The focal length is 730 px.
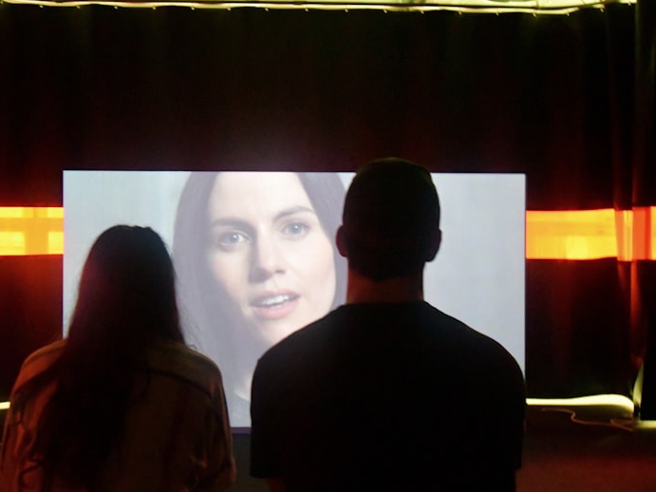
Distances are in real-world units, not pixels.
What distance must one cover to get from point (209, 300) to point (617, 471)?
1959 mm

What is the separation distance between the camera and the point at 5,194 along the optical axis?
407 cm

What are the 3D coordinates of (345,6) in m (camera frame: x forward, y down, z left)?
(4.32, -1.40, -0.10)

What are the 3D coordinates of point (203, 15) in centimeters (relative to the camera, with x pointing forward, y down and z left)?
(421, -133, 72)

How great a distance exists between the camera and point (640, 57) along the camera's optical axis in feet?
13.7

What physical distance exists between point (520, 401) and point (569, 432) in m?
3.19

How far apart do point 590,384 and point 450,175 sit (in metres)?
1.80

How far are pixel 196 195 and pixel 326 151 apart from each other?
1240 mm

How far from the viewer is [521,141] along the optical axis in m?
4.51

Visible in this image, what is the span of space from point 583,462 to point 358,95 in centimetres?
231

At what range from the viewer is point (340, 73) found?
433 centimetres

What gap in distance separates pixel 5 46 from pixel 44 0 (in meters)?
0.34

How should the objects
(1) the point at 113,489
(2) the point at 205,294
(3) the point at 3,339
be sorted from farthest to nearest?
(3) the point at 3,339, (2) the point at 205,294, (1) the point at 113,489

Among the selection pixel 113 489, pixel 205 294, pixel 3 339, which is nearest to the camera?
pixel 113 489

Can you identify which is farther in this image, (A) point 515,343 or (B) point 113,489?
(A) point 515,343

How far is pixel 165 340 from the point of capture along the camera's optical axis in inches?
50.0

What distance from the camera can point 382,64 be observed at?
436 cm

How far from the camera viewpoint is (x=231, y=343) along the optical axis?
3177 millimetres

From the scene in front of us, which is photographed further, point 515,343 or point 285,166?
point 285,166

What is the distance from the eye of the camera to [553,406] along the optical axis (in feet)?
14.7

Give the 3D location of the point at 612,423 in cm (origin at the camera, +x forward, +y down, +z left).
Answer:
(410, 96, -154)

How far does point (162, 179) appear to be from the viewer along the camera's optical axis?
333 centimetres

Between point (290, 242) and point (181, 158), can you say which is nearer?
point (290, 242)
